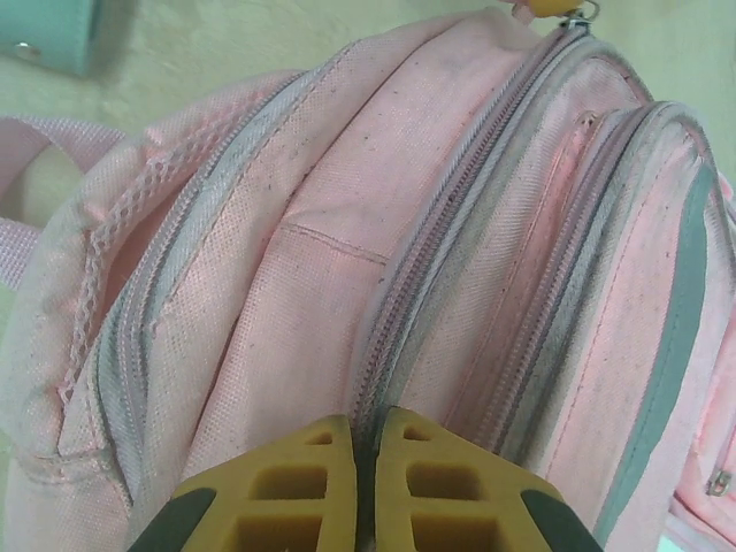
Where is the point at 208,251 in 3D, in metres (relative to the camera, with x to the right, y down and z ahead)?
(-0.033, -0.005, 0.092)

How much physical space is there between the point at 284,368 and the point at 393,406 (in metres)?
0.025

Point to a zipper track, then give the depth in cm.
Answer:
(444,207), 9.3 cm

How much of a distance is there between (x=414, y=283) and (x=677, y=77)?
402mm

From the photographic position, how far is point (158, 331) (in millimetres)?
91

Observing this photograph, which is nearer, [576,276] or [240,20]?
[576,276]

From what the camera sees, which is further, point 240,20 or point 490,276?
point 240,20

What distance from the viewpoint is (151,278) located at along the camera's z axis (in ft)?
0.307

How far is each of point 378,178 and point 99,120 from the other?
0.121 m

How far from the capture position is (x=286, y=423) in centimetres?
9.5

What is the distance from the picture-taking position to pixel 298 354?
96 millimetres

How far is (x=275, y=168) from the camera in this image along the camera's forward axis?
97 millimetres

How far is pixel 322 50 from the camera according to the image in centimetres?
20.6

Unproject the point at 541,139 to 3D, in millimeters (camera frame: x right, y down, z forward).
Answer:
(39, -31, 101)

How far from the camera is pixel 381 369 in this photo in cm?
8.7

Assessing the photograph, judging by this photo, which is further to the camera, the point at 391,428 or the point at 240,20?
the point at 240,20

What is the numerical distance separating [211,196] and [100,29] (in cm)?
11.5

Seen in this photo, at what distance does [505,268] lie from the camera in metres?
0.099
